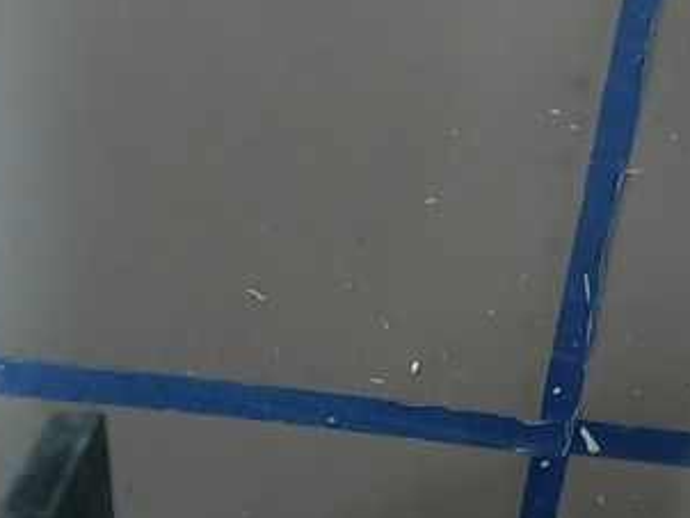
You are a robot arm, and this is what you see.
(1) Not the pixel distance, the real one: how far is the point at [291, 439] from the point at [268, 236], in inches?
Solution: 2.1
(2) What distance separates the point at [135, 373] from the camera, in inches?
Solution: 10.6
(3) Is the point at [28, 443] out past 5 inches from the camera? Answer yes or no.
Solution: Yes.
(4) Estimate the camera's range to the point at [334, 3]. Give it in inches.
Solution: 9.6
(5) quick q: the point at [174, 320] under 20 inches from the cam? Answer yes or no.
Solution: Yes.
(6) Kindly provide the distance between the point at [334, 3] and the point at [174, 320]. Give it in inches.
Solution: 3.4
